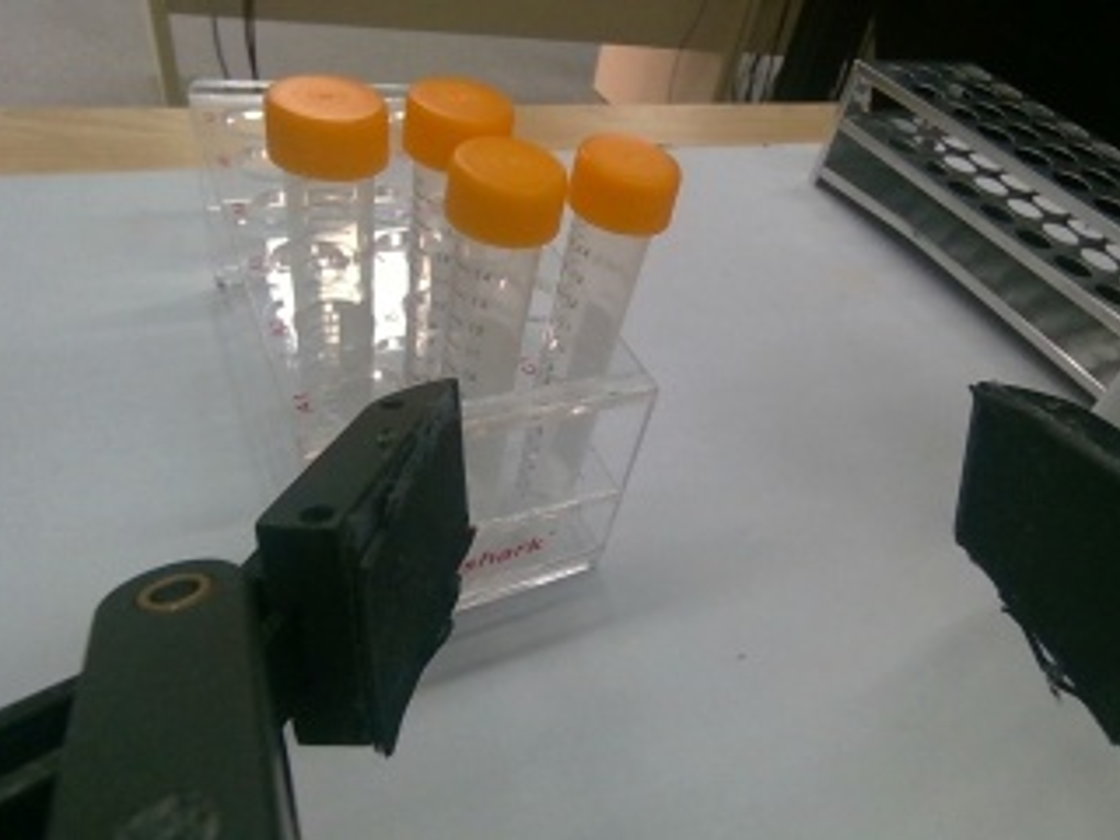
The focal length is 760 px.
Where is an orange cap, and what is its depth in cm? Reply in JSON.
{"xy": [323, 110], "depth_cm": 13.0}
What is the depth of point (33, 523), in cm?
19.1
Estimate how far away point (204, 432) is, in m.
0.224
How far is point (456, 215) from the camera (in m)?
0.130
